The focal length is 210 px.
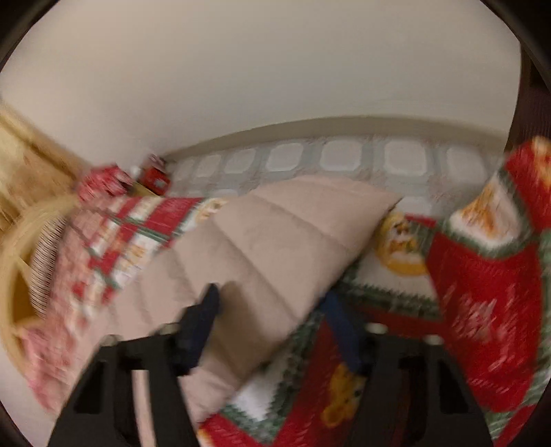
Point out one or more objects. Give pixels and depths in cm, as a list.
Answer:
- tiled floor (344,158): 97.8 cm

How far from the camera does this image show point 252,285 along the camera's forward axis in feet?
0.411

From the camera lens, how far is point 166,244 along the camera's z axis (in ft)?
0.784

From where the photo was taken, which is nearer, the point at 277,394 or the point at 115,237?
the point at 277,394

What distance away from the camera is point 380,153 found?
905 millimetres

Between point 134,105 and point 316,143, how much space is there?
127.3cm

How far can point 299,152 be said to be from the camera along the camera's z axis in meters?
1.120

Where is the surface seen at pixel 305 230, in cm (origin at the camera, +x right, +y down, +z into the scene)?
(2.3, -0.2, 13.4)

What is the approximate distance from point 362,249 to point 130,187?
1559 mm

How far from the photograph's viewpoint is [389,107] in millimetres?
731

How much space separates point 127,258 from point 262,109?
1.030m

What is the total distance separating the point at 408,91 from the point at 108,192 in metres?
1.723

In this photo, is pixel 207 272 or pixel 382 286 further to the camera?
pixel 207 272

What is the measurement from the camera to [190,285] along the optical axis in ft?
0.471

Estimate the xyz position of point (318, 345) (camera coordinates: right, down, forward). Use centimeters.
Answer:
(2.6, 5.9, 9.8)

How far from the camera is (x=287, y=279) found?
11.9 cm

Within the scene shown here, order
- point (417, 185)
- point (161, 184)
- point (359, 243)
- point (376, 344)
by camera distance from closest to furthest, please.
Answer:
point (376, 344) < point (359, 243) < point (417, 185) < point (161, 184)

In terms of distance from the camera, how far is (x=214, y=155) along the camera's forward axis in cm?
149.8
